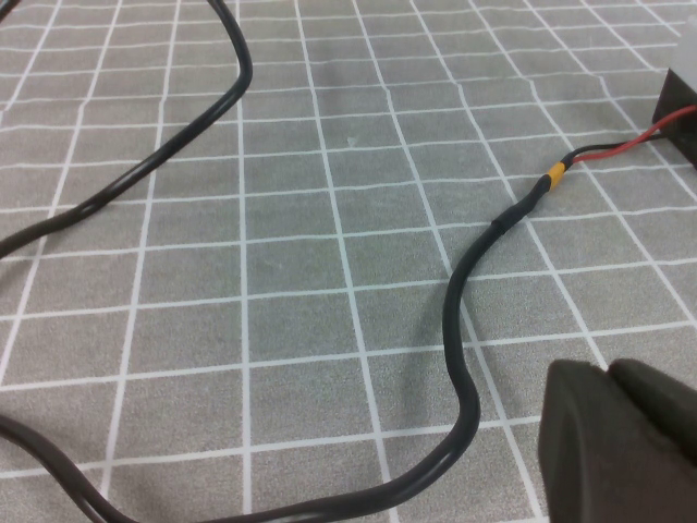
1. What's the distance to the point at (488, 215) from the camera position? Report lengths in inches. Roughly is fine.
13 inches
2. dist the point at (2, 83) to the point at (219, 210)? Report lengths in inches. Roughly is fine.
9 inches
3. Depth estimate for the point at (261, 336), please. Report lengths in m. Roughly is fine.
0.28 meters
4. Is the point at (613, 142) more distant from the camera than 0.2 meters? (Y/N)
Y
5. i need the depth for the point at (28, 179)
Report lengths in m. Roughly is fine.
0.38 meters
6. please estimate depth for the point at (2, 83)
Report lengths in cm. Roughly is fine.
46 centimeters
